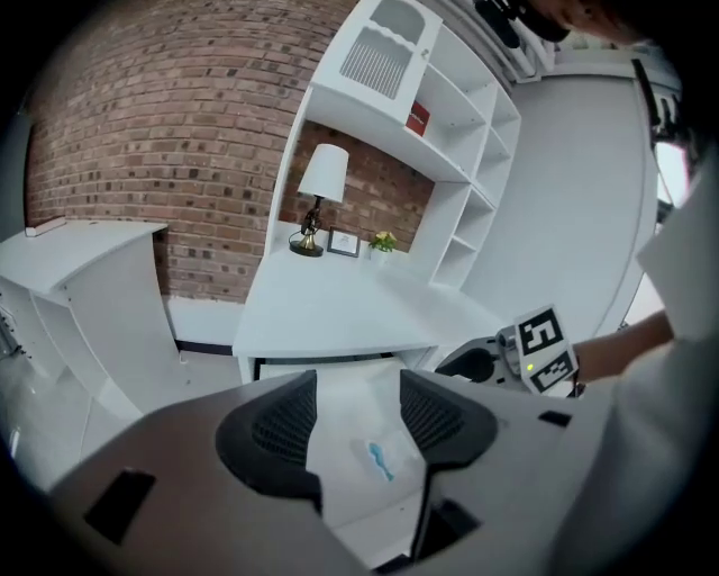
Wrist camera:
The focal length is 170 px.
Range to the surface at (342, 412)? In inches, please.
Relative to the camera, the surface at (342, 412) sits at a depth of 12.9 in.
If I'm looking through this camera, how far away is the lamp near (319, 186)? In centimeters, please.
In this image, the depth of the lamp near (319, 186) is roughly 48.2 cm.
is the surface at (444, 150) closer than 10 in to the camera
nope
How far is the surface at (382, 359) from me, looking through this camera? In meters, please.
The distance from the camera to the surface at (382, 359) is 0.421 m.
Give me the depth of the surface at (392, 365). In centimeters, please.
The surface at (392, 365) is at a depth of 43.0 cm.
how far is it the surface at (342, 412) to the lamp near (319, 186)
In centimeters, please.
A straight line from the surface at (342, 412) to the lamp near (319, 186) would be 62.2 cm long.
